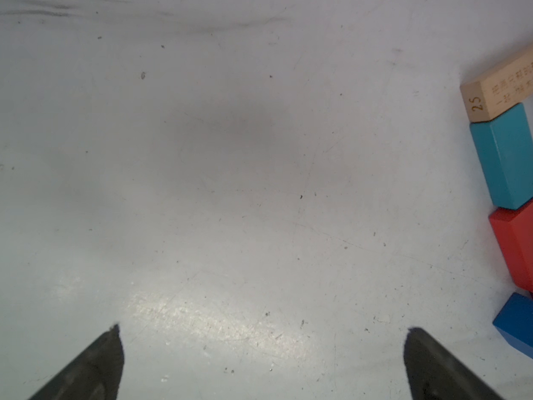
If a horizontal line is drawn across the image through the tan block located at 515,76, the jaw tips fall below it.
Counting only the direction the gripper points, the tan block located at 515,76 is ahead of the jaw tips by 123 millimetres.
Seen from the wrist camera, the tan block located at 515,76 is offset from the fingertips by 164 millimetres to the right.
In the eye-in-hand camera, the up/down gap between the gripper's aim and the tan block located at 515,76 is 60 millimetres up.
